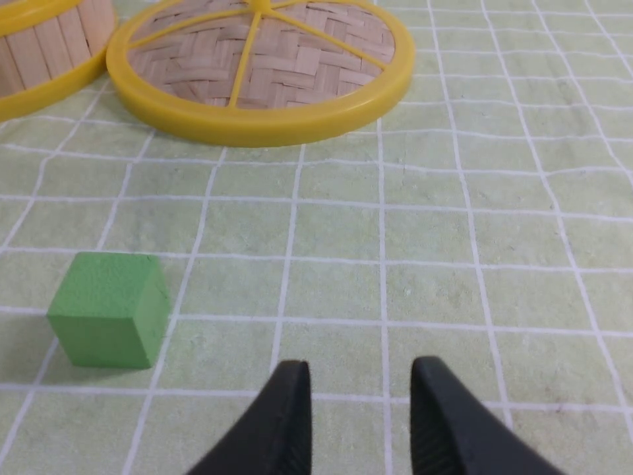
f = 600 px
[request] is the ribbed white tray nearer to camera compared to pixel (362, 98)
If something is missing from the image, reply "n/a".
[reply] n/a
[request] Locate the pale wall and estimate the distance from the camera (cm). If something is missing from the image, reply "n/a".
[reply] n/a
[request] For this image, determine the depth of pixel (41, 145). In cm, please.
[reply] 37.4cm
